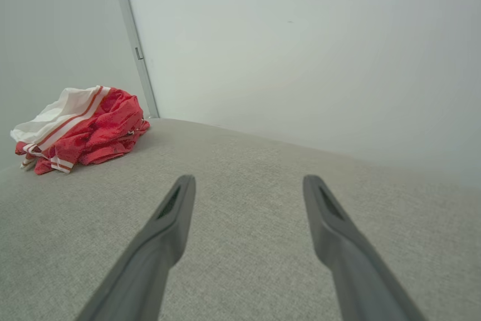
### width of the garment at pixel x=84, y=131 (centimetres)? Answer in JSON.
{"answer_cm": 11.4}

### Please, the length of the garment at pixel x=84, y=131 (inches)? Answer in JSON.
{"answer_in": 7.2}

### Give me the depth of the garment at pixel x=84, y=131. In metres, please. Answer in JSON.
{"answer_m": 0.386}

